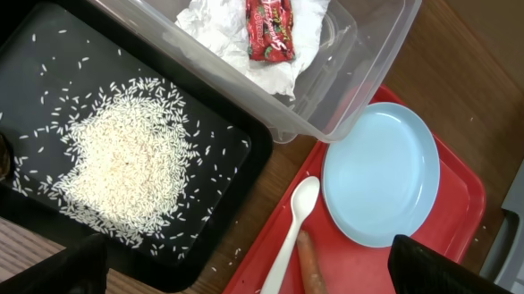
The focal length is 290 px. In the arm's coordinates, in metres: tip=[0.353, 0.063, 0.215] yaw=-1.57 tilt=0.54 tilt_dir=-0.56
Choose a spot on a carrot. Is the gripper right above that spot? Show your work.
Carrot: at (313, 280)
Going straight down, the gripper lands at: (184, 178)
Error right in the picture ≈ 0.146 m
Error up in the picture ≈ -0.121 m
Picture right, in the arm's axes = (cos(yaw), sin(yaw)) = (cos(-1.57), sin(-1.57)) = (0.001, -1.000)
Picture up, in the arm's axes = (-sin(yaw), cos(yaw)) = (1.000, 0.001)
Move = error right * picture right + error up * picture up = 0.146 * (0.001, -1.000) + (-0.121) * (1.000, 0.001) = (-0.121, -0.146) m
New position = tip + move = (0.353, 0.063) + (-0.121, -0.146) = (0.232, -0.083) m
Distance to move = sqrt((-0.121)^2 + (-0.146)^2) = 0.190 m
Lined up (within 0.02 m)? 0.190 >= 0.02, so no
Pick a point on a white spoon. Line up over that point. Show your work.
White spoon: at (305, 195)
Going straight down, the gripper lands at: (184, 178)
Error right in the picture ≈ 0.140 m
Error up in the picture ≈ -0.023 m
Picture right, in the arm's axes = (cos(yaw), sin(yaw)) = (cos(-1.57), sin(-1.57)) = (0.001, -1.000)
Picture up, in the arm's axes = (-sin(yaw), cos(yaw)) = (1.000, 0.001)
Move = error right * picture right + error up * picture up = 0.140 * (0.001, -1.000) + (-0.023) * (1.000, 0.001) = (-0.023, -0.140) m
New position = tip + move = (0.353, 0.063) + (-0.023, -0.140) = (0.330, -0.077) m
Distance to move = sqrt((-0.023)^2 + (-0.140)^2) = 0.142 m
Lined up before the move (within 0.02 m)? 0.142 >= 0.02, so no
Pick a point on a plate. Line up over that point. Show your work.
Plate: at (380, 173)
Going straight down, the gripper lands at: (184, 178)
Error right in the picture ≈ 0.256 m
Error up in the picture ≈ -0.001 m
Picture right, in the arm's axes = (cos(yaw), sin(yaw)) = (cos(-1.57), sin(-1.57)) = (0.001, -1.000)
Picture up, in the arm's axes = (-sin(yaw), cos(yaw)) = (1.000, 0.001)
Move = error right * picture right + error up * picture up = 0.256 * (0.001, -1.000) + (-0.001) * (1.000, 0.001) = (-0.001, -0.256) m
New position = tip + move = (0.353, 0.063) + (-0.001, -0.256) = (0.352, -0.193) m
Distance to move = sqrt((-0.001)^2 + (-0.256)^2) = 0.256 m
Lined up before the move (within 0.02 m)? 0.256 >= 0.02, so no
